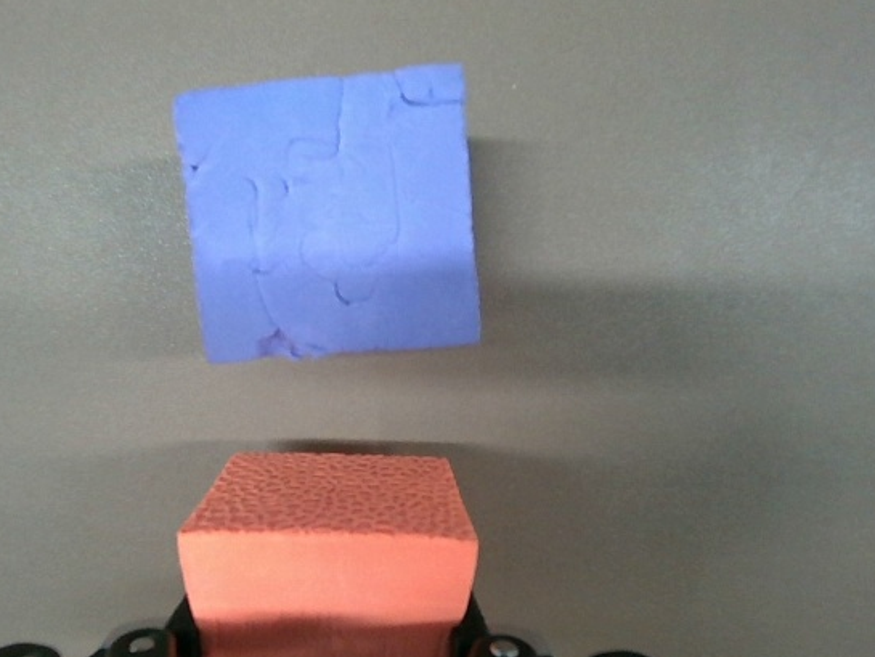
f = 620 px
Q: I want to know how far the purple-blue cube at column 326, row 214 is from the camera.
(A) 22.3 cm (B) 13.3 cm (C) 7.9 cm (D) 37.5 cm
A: (B)
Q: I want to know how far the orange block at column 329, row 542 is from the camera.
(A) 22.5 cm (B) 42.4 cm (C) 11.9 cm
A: (C)
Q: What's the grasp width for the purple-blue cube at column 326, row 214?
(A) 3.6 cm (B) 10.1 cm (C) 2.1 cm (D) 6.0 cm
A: (D)
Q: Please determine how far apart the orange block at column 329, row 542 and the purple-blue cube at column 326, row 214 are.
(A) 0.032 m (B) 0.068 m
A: (B)
